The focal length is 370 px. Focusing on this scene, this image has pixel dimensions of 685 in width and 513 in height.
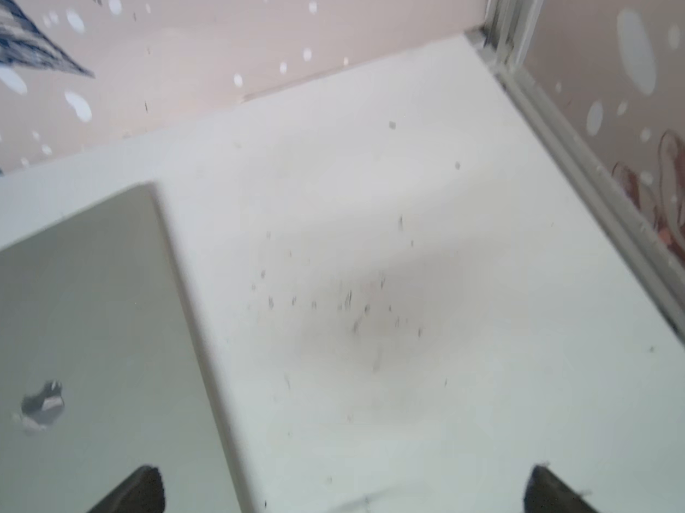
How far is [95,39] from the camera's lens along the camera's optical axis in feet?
1.185

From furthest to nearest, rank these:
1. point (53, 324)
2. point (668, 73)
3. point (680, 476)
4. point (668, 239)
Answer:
point (668, 239), point (668, 73), point (53, 324), point (680, 476)

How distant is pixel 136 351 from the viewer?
253mm

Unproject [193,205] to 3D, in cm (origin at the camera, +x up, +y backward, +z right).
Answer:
(4.2, -32.8, -13.3)

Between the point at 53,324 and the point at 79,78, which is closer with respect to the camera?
the point at 53,324

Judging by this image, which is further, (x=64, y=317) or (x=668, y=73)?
(x=668, y=73)

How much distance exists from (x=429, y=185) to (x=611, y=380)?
0.184 metres

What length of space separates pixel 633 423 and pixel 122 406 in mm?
323

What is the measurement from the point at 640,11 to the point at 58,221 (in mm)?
521

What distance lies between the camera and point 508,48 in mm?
432

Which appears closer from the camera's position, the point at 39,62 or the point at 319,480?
the point at 319,480

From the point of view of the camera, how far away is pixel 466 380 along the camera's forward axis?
0.790 ft

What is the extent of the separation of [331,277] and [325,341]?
0.048m

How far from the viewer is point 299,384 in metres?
0.247

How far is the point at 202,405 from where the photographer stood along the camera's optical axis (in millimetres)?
231

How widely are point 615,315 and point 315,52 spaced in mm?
374

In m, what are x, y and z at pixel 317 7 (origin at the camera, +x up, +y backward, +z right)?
(0.241, -0.395, -0.026)

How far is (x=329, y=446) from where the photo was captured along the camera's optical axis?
22.7 cm

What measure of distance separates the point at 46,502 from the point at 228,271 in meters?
0.176

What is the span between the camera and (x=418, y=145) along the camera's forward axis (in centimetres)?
34.3

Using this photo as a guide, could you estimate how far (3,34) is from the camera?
339mm

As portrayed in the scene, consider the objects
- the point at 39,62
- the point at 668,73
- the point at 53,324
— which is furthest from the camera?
the point at 39,62

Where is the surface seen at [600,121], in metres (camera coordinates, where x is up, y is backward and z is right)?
(0.121, -0.367, 0.249)
